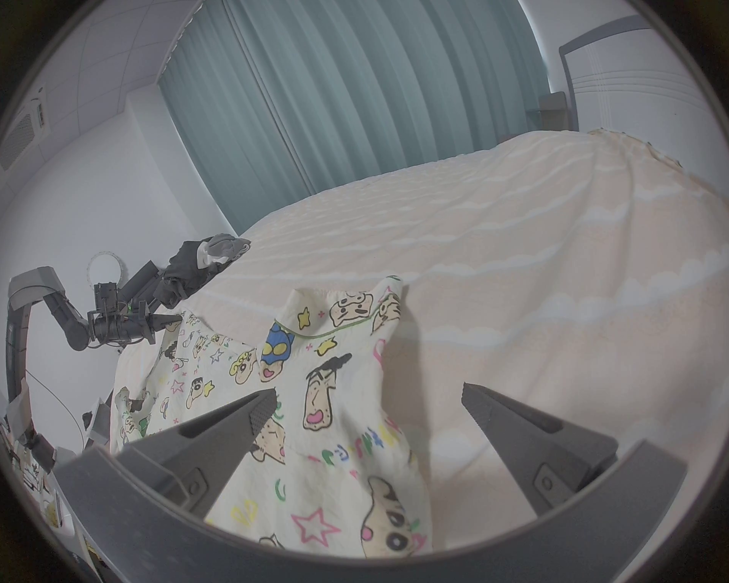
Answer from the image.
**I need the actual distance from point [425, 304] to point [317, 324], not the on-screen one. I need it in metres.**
0.107 m.

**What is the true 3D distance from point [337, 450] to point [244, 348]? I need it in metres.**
0.186 m.

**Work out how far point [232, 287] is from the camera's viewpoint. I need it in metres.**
0.440 m.

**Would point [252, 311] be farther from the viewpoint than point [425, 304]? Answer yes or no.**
Yes.

